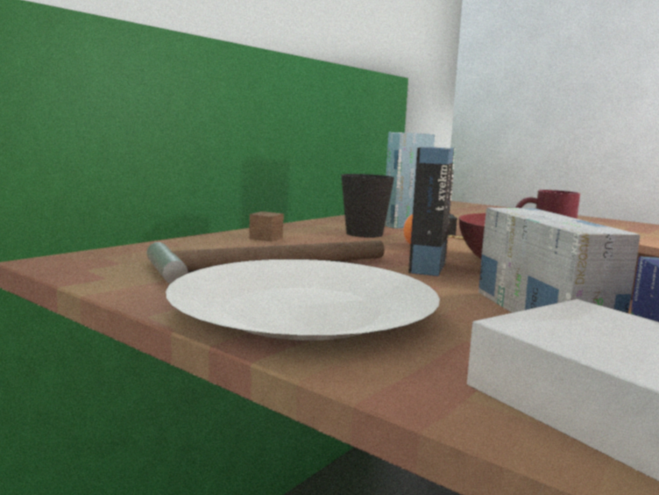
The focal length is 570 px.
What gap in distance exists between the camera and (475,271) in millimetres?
748

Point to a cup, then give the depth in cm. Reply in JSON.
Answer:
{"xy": [365, 204], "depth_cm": 94.4}

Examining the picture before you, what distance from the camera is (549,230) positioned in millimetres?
507

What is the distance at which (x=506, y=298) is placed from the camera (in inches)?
22.88

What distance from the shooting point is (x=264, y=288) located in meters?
0.607

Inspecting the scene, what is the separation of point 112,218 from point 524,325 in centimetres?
79.7

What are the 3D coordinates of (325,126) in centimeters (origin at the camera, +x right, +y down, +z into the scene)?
(-1.0, -29.6, 140.1)

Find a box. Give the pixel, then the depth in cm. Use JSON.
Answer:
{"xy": [555, 261], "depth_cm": 50.0}

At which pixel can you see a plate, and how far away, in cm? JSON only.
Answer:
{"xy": [302, 298], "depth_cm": 57.8}

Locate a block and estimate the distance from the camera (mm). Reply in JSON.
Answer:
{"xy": [265, 226], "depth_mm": 891}

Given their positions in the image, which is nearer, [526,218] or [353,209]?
[526,218]

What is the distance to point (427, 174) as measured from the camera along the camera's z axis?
2.276ft

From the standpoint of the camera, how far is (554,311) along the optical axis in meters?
0.421

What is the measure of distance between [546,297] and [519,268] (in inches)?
2.08

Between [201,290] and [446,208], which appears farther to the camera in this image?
[446,208]

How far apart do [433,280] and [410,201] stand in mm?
407

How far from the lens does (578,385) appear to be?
1.071ft

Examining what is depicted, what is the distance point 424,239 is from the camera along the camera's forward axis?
0.709 metres

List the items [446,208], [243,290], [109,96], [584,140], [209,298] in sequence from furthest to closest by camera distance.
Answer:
[584,140] → [109,96] → [446,208] → [243,290] → [209,298]

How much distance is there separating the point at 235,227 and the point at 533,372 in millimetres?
934

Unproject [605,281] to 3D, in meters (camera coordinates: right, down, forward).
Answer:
(0.235, 0.029, 0.481)
